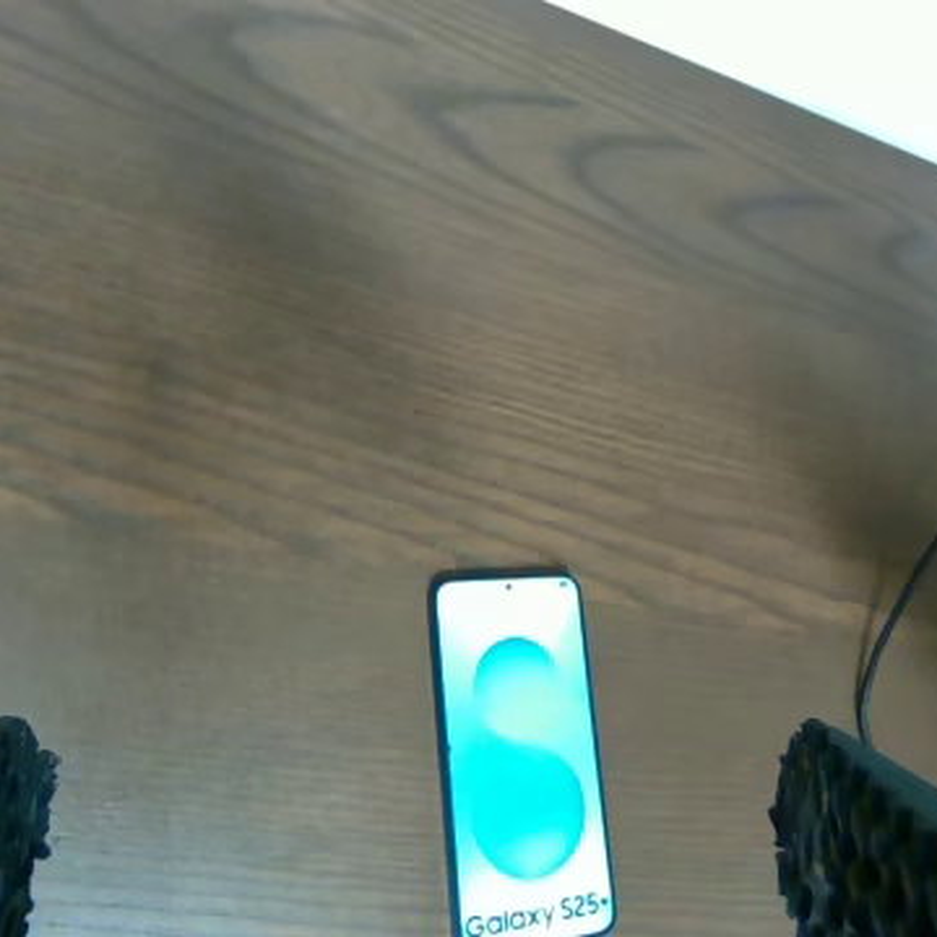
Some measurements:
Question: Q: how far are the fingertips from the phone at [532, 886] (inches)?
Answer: About 12.0 inches.

